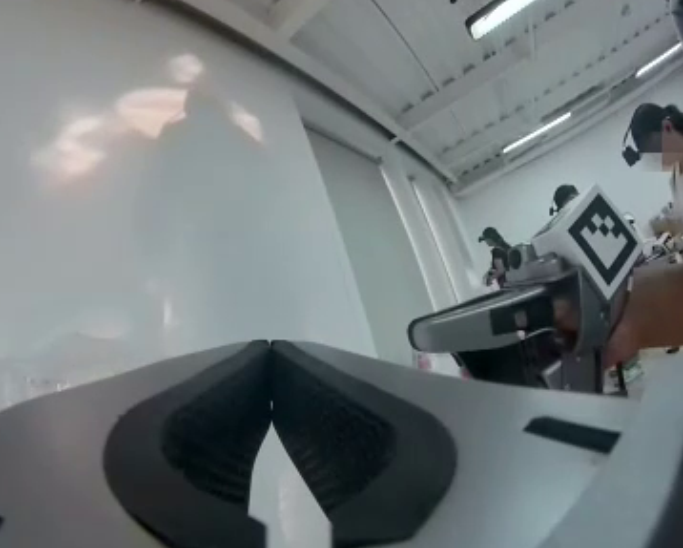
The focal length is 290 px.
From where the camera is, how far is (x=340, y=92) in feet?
5.565

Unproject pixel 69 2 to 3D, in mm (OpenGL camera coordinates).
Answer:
(-913, 901, -412)

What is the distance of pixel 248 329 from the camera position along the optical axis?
80.6 cm

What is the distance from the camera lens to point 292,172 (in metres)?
1.218

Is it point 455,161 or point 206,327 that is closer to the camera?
point 206,327

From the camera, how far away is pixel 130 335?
0.533m

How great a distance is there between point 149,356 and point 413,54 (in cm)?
226.7

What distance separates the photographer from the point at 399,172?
258.9 cm

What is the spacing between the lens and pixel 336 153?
1985 millimetres

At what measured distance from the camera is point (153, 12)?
2.414ft

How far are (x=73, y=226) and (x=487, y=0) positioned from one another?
8.089 ft

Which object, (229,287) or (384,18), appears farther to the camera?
(384,18)

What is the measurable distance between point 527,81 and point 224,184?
3.061 metres

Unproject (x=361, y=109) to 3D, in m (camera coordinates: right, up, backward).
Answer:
(0.203, 1.249, -2.021)

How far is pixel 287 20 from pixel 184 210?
3.764ft

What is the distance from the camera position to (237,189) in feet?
2.986

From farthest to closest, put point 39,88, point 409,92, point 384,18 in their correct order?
point 409,92 > point 384,18 > point 39,88

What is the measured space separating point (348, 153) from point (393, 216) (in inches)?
25.50

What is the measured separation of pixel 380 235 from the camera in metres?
2.055

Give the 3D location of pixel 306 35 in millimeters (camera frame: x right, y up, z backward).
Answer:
(-140, 1355, -1289)

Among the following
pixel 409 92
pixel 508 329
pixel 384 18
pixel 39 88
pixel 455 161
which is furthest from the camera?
pixel 455 161

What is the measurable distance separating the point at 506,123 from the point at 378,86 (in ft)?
6.421

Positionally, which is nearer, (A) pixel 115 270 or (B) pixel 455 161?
(A) pixel 115 270
